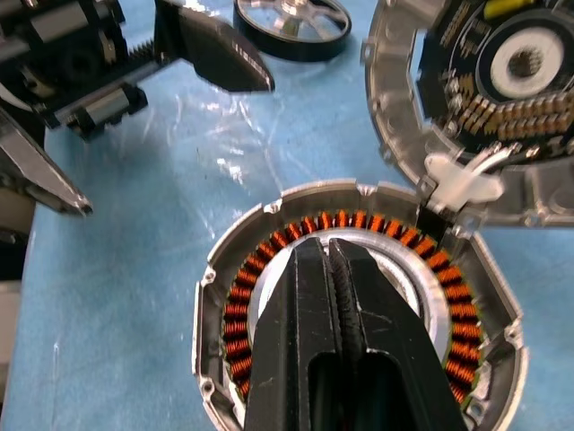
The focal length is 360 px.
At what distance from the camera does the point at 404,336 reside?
61 millimetres

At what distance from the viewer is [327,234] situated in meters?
0.127

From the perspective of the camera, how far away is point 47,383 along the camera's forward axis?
0.143m

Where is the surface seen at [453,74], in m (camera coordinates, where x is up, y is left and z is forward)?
(0.043, -0.051, 0.106)

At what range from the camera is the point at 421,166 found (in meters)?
0.118

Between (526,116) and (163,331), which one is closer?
(526,116)

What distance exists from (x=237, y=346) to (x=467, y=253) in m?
0.079

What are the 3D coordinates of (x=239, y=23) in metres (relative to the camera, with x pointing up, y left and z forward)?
(0.136, 0.031, 0.248)

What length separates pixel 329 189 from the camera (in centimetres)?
13.0

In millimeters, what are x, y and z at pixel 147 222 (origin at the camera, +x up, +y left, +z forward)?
(-3, 71, 187)

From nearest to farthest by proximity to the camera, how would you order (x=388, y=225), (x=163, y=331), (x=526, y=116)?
(x=526, y=116), (x=388, y=225), (x=163, y=331)

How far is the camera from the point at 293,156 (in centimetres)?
20.0

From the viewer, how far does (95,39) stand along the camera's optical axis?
0.142 metres

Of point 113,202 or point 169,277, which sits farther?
point 113,202

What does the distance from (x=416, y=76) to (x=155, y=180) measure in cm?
15.0

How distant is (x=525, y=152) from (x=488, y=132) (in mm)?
11

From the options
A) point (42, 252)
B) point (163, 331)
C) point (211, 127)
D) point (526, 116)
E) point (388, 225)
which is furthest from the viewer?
point (211, 127)

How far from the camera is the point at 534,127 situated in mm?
97

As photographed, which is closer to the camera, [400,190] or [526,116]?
[526,116]

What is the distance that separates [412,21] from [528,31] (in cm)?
3.0

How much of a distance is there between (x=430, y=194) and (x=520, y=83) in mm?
40

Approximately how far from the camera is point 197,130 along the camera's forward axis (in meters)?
0.225

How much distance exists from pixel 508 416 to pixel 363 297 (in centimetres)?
5.7
